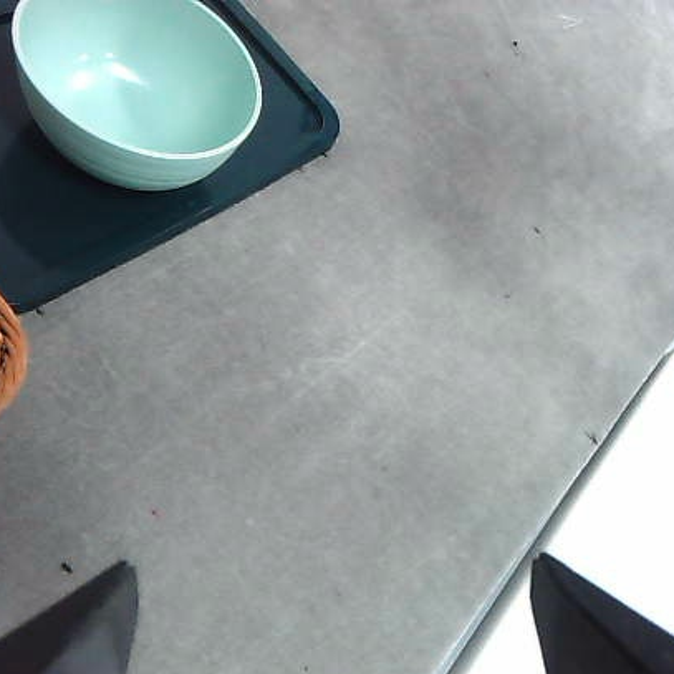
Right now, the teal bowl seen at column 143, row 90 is fifteen inches from the gripper tips.
